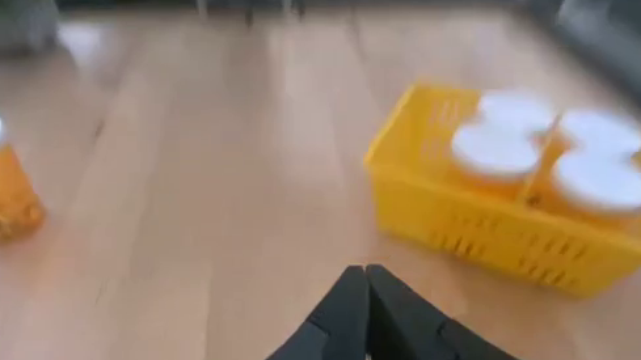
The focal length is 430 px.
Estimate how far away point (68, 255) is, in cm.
24.8
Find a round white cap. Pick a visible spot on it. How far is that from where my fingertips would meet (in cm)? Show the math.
Where the fingertips would meet: pixel (365, 291), depth ~ 10.9 cm
Round white cap: pixel (493, 152), depth ~ 22.0 cm
Ahead = object depth - fingertip depth = 22.0 - 10.9 = 11.1 cm
Right of the fingertips ~ 7.7 cm
Down from the fingertips ~ -5.3 cm
Distance = sqrt(ahead**2 + right**2 + down**2) = sqrt(11.1**2 + 7.7**2 + (-5.3)**2) = 14.5 cm
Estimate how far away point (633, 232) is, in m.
0.214
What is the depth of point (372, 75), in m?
0.430
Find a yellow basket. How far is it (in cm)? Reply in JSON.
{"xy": [572, 257], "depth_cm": 21.4}
